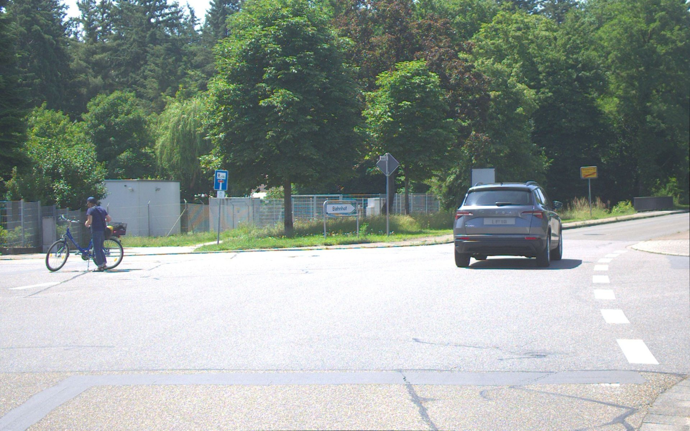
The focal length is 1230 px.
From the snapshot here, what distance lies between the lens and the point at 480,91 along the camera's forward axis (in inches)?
2231

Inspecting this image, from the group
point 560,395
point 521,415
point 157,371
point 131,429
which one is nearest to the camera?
point 131,429

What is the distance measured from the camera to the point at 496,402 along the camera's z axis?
888 cm

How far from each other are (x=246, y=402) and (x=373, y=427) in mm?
1314

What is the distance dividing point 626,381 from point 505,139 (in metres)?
59.7

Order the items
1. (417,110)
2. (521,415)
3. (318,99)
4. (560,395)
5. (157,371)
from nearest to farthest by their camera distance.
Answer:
(521,415)
(560,395)
(157,371)
(318,99)
(417,110)

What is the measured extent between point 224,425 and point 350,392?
4.73ft

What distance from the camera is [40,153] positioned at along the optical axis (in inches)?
1918

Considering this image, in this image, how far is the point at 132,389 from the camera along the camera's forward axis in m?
9.53

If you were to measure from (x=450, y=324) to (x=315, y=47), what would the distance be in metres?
33.3

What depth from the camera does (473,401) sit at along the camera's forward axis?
9.08 meters

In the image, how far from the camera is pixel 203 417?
8.35 m

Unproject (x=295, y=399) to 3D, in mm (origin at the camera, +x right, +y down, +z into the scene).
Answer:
(-350, 1371, 9040)

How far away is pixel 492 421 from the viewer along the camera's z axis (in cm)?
824

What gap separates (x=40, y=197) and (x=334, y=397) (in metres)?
31.9

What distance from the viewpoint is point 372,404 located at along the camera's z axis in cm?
879

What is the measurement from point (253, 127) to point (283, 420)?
3771 centimetres

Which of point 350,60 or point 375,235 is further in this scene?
point 350,60

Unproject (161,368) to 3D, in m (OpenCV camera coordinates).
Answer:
(-1.58, 1.36, 10.76)

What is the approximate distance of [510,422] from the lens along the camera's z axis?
324 inches

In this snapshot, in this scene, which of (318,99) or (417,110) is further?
(417,110)

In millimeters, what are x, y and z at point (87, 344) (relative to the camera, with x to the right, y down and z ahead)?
(-2541, 1328, 12283)

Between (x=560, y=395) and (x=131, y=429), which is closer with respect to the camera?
(x=131, y=429)
